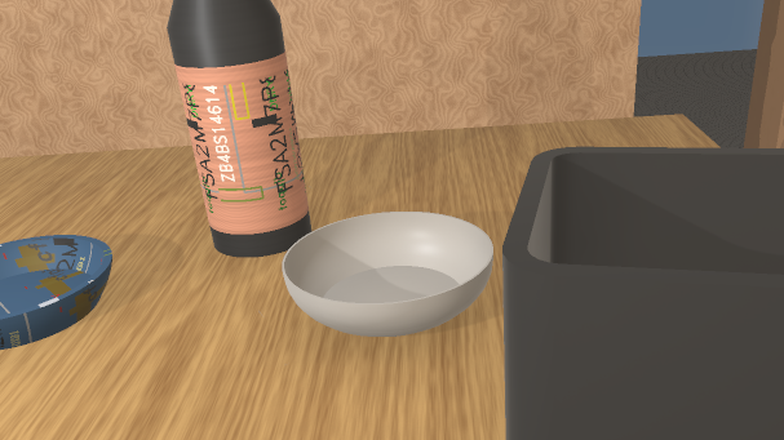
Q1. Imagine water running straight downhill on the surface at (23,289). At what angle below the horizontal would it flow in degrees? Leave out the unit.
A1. 0

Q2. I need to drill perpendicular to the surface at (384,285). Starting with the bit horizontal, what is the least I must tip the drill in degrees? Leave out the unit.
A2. 90

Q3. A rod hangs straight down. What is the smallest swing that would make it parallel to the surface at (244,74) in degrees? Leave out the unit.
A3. 0

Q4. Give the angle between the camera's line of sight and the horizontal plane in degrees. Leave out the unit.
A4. 23

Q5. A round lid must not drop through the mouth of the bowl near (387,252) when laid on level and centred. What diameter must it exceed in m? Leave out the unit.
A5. 0.10

